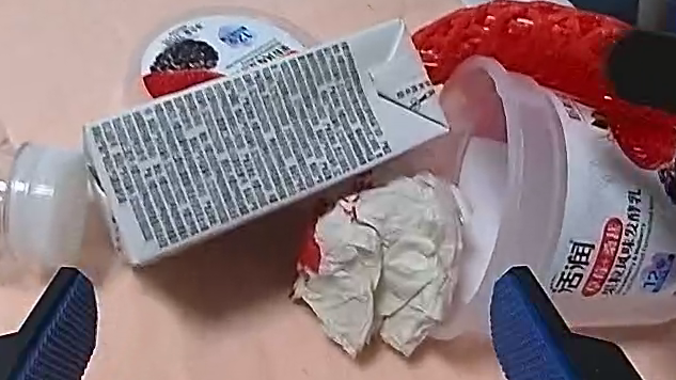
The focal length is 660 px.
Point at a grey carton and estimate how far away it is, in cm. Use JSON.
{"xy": [247, 145], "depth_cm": 18.4}
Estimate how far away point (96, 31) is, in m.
0.317
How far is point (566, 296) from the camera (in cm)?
17.4
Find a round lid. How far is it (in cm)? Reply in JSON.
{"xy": [209, 52], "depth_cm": 28.5}
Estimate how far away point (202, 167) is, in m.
0.178
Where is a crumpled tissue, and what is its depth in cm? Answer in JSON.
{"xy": [386, 260], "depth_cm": 19.3}
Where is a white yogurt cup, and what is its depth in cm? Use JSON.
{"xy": [599, 215], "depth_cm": 17.0}
